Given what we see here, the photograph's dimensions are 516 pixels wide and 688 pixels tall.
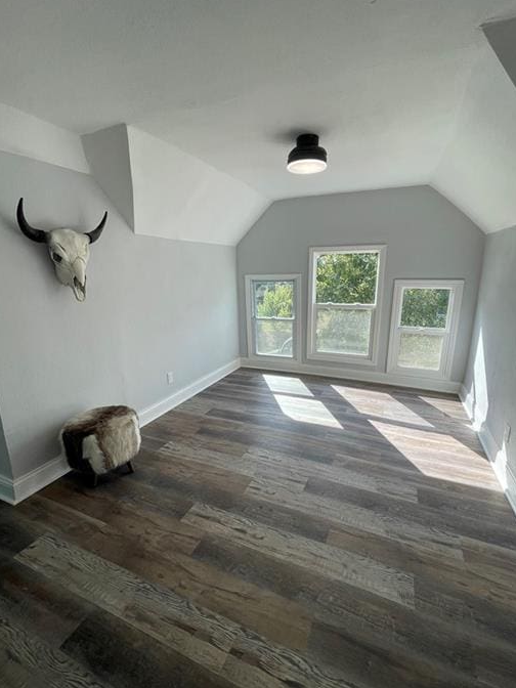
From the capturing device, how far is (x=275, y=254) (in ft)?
14.3

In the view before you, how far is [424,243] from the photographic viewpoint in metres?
3.61

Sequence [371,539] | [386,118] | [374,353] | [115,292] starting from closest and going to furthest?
[371,539]
[386,118]
[115,292]
[374,353]

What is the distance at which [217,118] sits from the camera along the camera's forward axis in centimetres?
198

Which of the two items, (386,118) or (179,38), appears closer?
(179,38)

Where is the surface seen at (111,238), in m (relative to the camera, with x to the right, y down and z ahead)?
(-1.21, -0.86, 2.54)

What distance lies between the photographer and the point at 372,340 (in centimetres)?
408

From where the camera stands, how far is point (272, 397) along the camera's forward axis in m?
3.68

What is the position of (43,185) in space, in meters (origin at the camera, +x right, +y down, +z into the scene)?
(-1.41, -1.04, 2.06)

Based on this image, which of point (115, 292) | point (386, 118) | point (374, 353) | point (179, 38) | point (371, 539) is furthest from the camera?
point (374, 353)

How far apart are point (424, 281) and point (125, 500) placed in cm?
376

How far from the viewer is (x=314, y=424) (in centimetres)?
301

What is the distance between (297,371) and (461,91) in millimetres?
3418

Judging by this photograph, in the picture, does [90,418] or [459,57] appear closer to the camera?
[459,57]

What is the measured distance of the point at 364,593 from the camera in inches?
55.6

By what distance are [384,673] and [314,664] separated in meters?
0.26

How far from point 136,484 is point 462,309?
12.4 feet

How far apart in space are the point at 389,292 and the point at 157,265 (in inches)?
109

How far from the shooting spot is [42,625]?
129 centimetres

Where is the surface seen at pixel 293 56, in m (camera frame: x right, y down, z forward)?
(0.16, -1.29, 1.42)

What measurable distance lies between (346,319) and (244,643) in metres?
3.60

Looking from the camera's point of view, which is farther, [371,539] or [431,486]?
[431,486]

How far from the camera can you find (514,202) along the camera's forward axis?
2.22 metres
